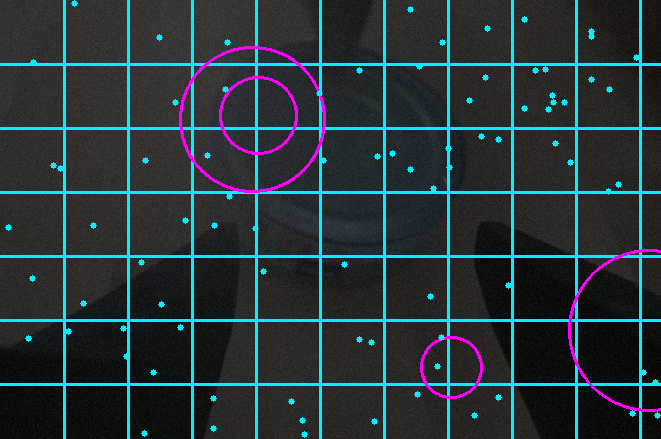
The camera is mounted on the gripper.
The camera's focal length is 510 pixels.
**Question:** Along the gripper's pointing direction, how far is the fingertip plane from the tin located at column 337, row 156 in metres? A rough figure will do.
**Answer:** 0.06 metres

